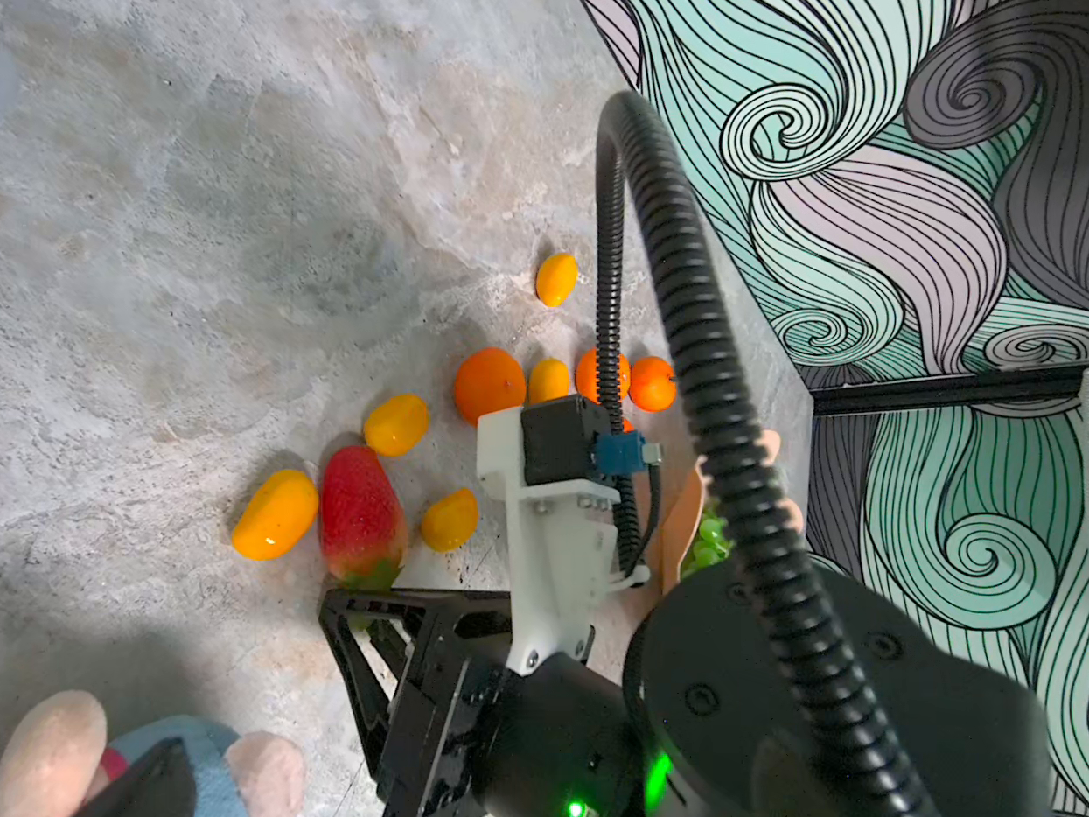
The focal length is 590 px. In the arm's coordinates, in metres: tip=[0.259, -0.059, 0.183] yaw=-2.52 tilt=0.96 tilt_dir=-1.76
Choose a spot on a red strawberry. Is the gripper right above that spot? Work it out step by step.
Red strawberry: pixel (363, 525)
Going straight down, the gripper lands at: (131, 619)
Gap right in the image ≈ 0.080 m
Gap up in the image ≈ 0.030 m
Image right, in the arm's axes = (cos(yaw), sin(yaw)) = (cos(-2.52), sin(-2.52)) = (-0.813, -0.582)
Image up, in the arm's axes = (-sin(yaw), cos(yaw)) = (0.582, -0.813)
Move = gap right × image right + gap up × image up = 0.080 × (-0.813, -0.582) + 0.030 × (0.582, -0.813) = (-0.048, -0.071) m
Goal = tip + move = (0.259, -0.059) + (-0.048, -0.071) = (0.211, -0.130) m
Length of the move = √((-0.048)² + (-0.071)²) = 0.086 m
Lined up (within 0.02 m)? 0.086 ≥ 0.02, so no
